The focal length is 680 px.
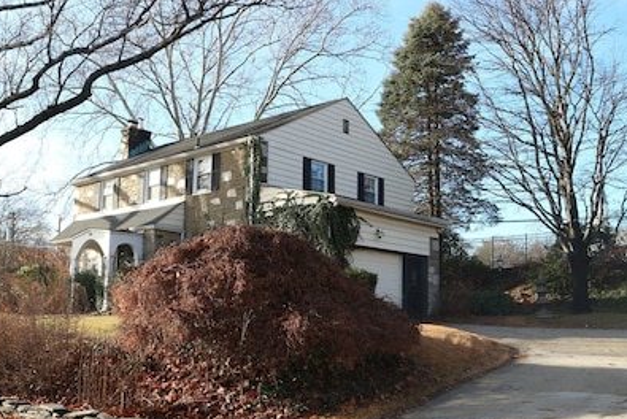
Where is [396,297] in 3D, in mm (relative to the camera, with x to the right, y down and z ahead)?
(2707, 2911, 22436)

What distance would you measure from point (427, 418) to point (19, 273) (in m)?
17.8

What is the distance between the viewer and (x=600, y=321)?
21.8m

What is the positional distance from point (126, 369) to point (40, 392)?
135cm

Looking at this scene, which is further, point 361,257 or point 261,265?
point 361,257

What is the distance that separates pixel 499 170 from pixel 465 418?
1900 centimetres

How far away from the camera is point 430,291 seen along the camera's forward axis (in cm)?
2387

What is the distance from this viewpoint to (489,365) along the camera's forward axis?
1198 centimetres

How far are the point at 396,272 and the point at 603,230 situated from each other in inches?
408

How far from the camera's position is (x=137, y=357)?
9640 mm

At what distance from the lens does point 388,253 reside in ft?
73.2

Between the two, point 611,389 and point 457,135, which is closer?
point 611,389

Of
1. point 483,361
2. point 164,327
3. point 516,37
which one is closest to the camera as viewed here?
point 164,327

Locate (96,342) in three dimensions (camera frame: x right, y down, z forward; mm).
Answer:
(-3372, 2055, 10316)

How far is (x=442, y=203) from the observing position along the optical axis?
3306 cm

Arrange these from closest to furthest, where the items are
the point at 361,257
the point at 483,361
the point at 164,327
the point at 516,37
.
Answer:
the point at 164,327 < the point at 483,361 < the point at 361,257 < the point at 516,37

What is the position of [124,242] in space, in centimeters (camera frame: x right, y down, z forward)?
(-650, 112, 2308)

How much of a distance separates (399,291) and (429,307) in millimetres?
1701

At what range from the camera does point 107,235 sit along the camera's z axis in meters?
23.2

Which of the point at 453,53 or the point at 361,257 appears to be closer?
the point at 361,257

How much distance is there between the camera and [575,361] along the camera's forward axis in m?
12.6

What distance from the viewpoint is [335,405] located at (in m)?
8.94

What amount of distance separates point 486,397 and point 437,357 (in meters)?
1.95
